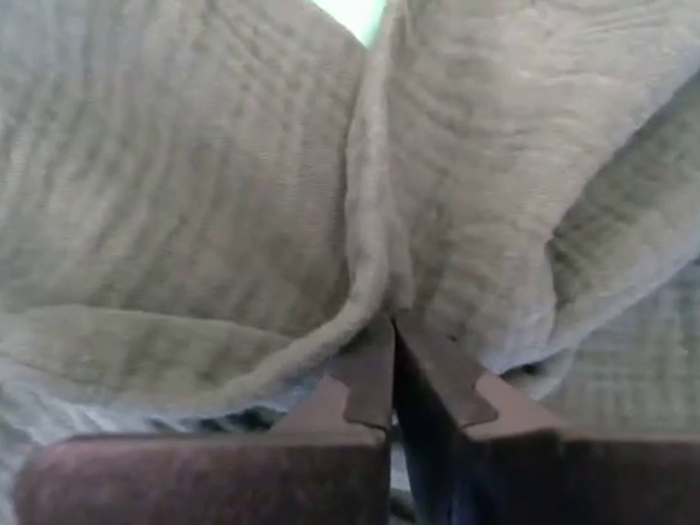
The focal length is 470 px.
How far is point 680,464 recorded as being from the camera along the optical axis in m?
0.035

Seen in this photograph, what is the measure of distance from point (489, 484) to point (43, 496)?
1.70 inches

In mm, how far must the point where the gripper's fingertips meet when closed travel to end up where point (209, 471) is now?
77

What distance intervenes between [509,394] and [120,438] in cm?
5.2

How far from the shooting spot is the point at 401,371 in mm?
89

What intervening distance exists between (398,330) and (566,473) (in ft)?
0.184

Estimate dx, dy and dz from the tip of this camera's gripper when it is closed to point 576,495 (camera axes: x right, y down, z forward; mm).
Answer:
(9, 0, -72)

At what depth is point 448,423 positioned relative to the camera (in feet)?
0.214

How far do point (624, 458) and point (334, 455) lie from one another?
0.070ft

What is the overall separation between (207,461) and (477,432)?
0.119 ft

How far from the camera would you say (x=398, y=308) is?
110 mm

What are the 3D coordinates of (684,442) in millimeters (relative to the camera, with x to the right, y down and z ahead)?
(25, 13, 35)

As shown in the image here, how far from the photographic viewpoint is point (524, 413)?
2.48 inches

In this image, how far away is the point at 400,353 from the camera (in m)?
0.088

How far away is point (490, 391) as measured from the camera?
6.9 centimetres

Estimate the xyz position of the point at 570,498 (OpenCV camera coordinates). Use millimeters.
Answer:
(17, 19, 38)

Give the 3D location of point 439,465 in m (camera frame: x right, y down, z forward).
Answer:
(0.013, 0.030, 0.071)

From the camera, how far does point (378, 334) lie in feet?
0.300

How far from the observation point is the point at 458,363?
3.06 inches
